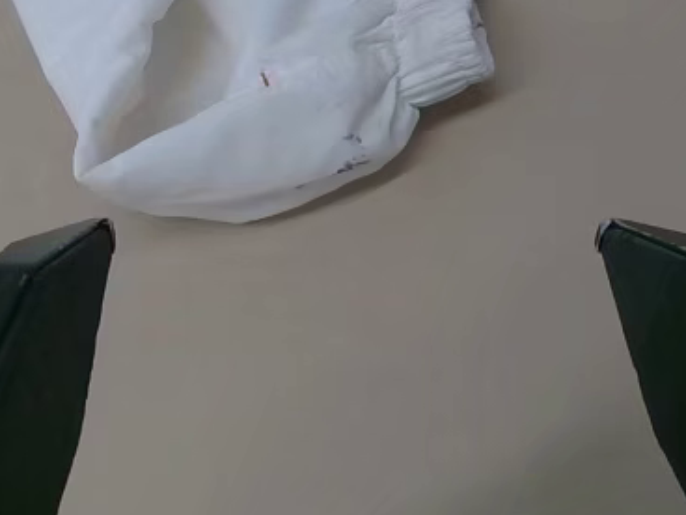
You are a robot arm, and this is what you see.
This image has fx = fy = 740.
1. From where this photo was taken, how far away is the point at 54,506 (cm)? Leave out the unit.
7.6
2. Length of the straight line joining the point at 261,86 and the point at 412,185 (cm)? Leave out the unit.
5.4
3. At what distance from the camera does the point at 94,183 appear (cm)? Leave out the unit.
20.9
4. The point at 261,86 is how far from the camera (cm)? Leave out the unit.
21.6
